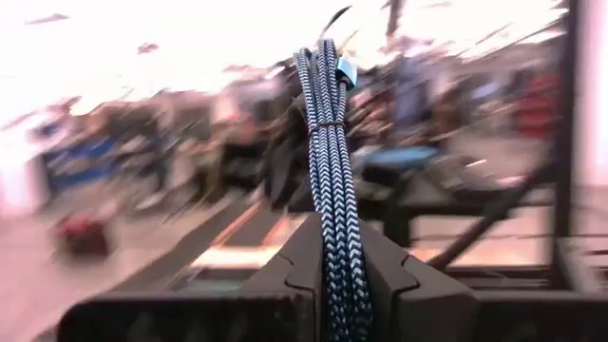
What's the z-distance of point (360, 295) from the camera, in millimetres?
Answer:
78 millimetres
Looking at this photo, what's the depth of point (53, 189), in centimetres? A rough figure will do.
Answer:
409 centimetres
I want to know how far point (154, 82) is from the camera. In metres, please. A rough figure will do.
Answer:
3.92 metres
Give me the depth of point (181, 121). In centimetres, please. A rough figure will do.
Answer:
399 centimetres
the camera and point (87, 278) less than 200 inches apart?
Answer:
Yes
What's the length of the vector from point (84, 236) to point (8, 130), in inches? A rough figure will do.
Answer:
85 inches
